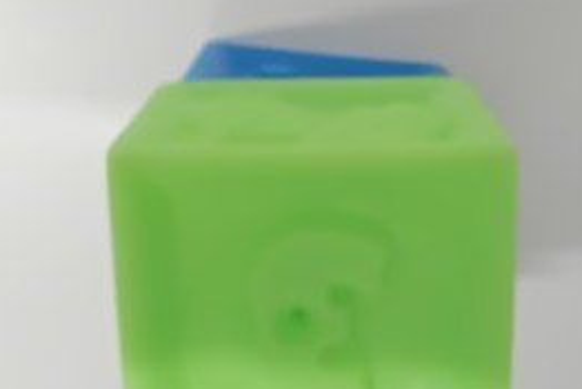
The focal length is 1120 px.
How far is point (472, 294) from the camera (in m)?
0.156
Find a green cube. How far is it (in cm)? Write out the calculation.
Position in the image: (314, 230)
Edges: (119, 295), (512, 292)
Apparent size = √((512 − 119)² + (295 − 292)²) = 393 px
Physical size ≈ 5.4 cm
Depth = focal length × physical size / apparent size = 1120 × 5.4 / 393 = 15.4 cm
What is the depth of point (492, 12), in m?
0.247
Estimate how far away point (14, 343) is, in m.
0.271
